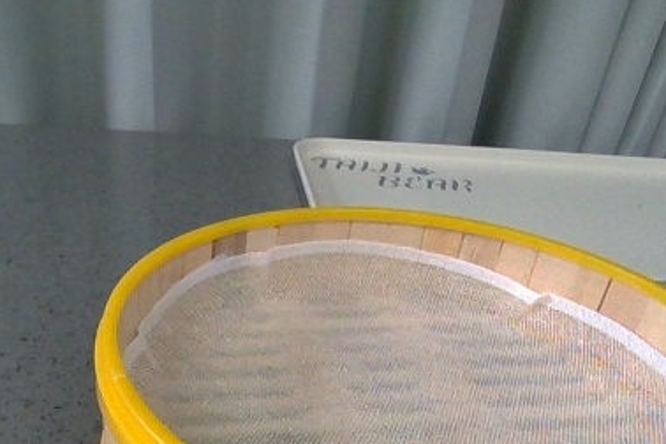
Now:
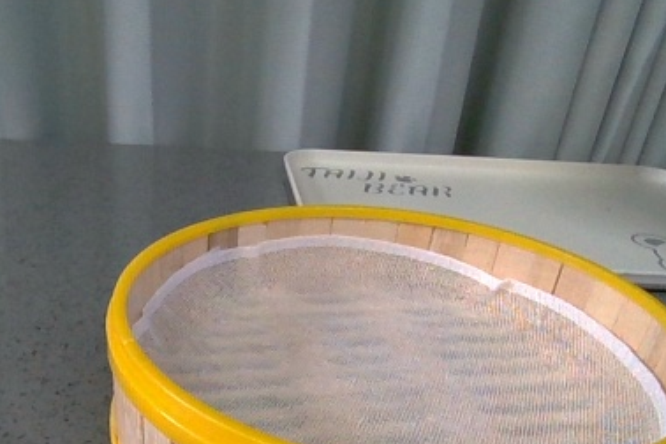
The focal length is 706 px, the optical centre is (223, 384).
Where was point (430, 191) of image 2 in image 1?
[449, 184]
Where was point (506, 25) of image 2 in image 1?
[532, 7]
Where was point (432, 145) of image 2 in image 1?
[450, 133]
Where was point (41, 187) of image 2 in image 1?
[34, 177]
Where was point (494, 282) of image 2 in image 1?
[530, 296]
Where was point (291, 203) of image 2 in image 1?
[302, 199]
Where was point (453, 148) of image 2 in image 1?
[473, 136]
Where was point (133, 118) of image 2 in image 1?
[133, 103]
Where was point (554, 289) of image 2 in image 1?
[599, 306]
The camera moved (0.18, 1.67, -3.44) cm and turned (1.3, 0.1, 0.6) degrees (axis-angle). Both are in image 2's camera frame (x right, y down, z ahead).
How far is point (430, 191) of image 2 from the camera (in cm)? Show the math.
Same point in image 1: (449, 184)
Lens distortion: small
Corrected for the turn = (449, 184) rotated by (-1.3, -0.1, -0.6) degrees = (444, 199)
Parallax in x = 444 - 430 = 14 px
Pixels from centre = 444 - 223 = 221 px
Depth = (focal length * move right - pixels from centre * move ahead) / parallax = (706 * 0.18 - 221 * (-3.44)) / 14 = (127.08 - (-760.24)) / 14 = 887.32 / 14 = 63.4 cm
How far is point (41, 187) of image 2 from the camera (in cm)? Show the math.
Same point in image 1: (34, 177)
Lens distortion: small
Corrected for the turn = (34, 177) rotated by (-1.3, -0.1, -0.6) degrees = (32, 196)
Parallax in x = 32 - 41 = -9 px, too small to triangulate
Depth by eye: about 59.3 cm
